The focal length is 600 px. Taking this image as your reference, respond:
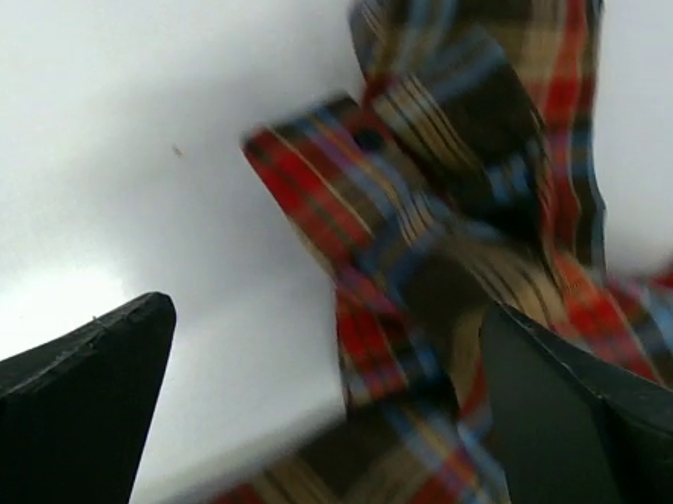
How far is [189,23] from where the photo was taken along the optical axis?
256mm

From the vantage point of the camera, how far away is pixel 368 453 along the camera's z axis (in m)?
0.269

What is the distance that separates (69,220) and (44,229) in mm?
10

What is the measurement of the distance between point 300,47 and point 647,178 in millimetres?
196

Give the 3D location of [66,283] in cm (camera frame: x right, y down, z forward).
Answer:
(-11.3, 1.3, 25.2)

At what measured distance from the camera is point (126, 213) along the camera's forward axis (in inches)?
10.06

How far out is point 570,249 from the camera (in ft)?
0.985

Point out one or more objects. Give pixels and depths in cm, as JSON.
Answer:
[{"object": "bunched sleeve", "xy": [470, 134], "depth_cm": 24.2}]

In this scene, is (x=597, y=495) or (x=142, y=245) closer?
(x=597, y=495)

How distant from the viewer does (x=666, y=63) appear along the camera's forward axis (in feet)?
1.026

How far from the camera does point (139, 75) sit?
0.253 meters

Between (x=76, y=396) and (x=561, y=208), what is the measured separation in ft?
0.831

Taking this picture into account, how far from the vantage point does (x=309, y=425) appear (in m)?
0.280

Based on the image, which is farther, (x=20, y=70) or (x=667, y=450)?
(x=20, y=70)

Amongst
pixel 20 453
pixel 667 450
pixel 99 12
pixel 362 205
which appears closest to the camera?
pixel 667 450

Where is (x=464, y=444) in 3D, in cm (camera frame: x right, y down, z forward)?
(5.9, 8.9, 27.5)

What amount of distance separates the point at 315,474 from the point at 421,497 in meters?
0.051

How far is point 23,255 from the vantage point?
0.812 ft
